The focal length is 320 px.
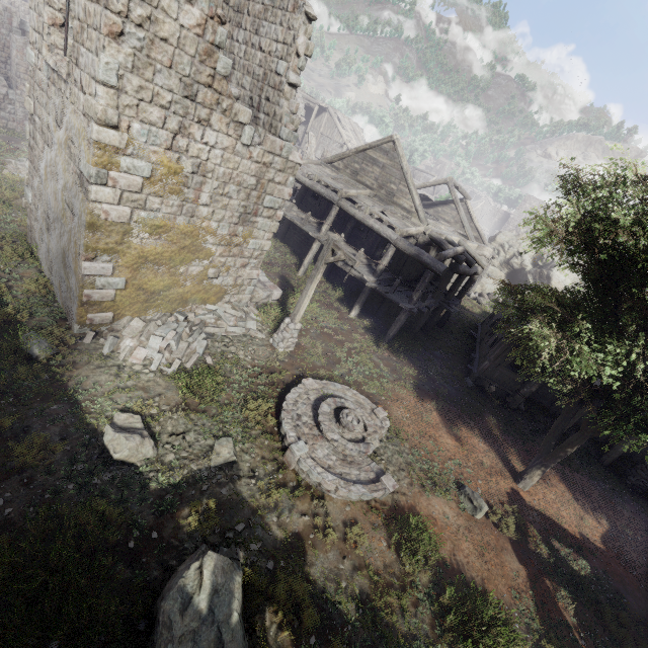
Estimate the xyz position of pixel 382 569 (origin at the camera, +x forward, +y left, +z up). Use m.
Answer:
(7.39, -1.33, -5.60)

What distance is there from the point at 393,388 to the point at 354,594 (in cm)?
792

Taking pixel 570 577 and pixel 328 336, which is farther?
pixel 328 336

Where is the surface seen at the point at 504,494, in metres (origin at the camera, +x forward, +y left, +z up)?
(10.98, -6.12, -5.78)

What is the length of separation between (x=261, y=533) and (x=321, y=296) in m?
13.1

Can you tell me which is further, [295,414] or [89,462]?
[295,414]

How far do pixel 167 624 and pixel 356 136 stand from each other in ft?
169

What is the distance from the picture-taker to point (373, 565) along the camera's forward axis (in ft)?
24.2

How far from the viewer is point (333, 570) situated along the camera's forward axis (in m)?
7.02

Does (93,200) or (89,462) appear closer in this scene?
(89,462)

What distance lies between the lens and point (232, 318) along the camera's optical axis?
1275 cm

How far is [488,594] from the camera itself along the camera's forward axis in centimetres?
759

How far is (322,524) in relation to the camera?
771 cm

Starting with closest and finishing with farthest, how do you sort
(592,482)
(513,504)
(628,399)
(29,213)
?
(628,399) < (513,504) < (29,213) < (592,482)

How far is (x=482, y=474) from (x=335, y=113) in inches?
1983

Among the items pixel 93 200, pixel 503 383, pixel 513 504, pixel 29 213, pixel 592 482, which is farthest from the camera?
pixel 503 383

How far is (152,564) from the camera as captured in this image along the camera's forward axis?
19.3ft

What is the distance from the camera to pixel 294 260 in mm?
21375

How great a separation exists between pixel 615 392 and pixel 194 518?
11.2 metres

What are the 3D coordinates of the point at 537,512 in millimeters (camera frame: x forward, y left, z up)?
(10891, -7164, -6347)

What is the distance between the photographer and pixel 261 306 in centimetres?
1512

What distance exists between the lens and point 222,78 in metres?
7.97

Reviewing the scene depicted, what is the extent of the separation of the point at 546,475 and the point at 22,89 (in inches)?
1385
